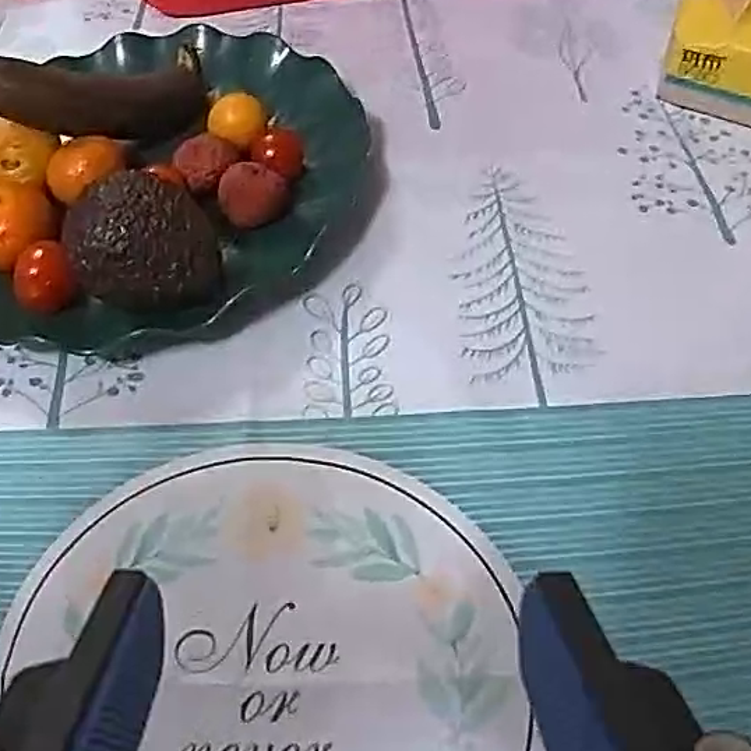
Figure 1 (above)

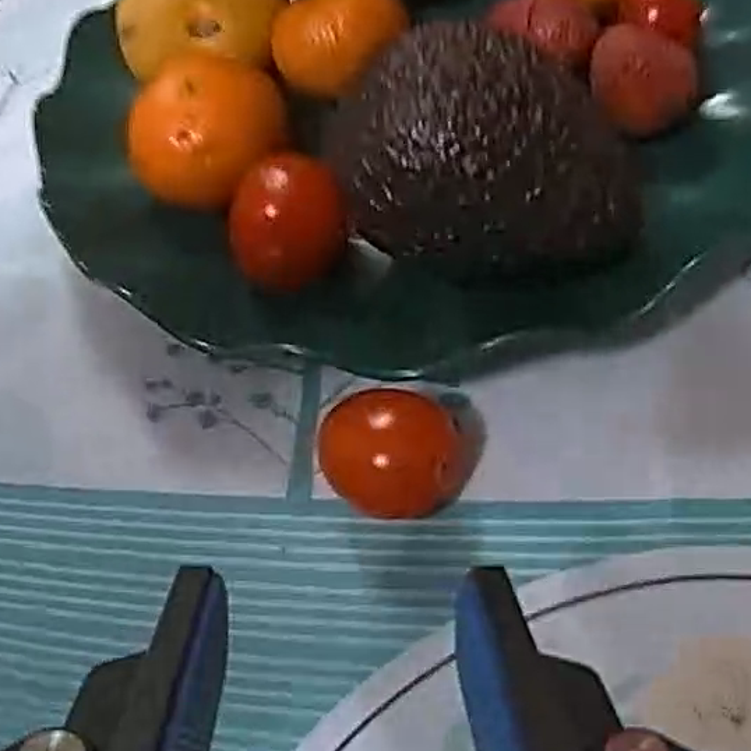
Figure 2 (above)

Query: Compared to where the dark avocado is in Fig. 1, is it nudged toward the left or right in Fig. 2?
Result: right
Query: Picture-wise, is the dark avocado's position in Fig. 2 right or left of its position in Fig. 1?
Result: right
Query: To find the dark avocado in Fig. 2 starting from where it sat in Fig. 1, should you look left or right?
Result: right
